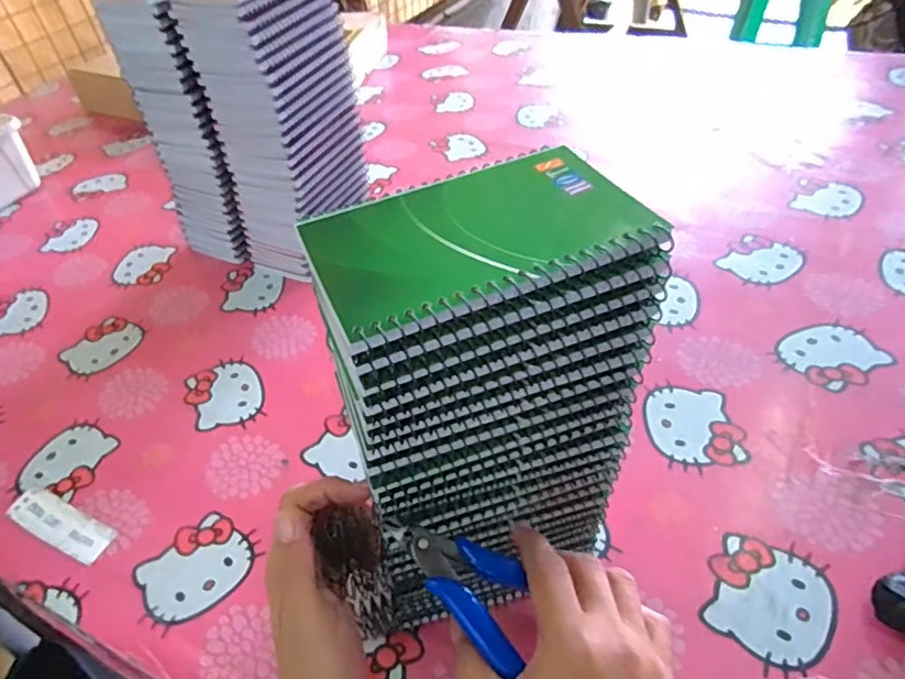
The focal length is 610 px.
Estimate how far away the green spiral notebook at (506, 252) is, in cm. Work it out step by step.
Edges: (331, 333), (665, 220)
Actual size ≈ 14.3 cm
Apparent size = √((665 − 331)² + (333 − 220)²) = 353 px
Distance from the camera = focal length × actual size ÷ apparent size = 610 × 14.3 ÷ 353 = 24.7 cm
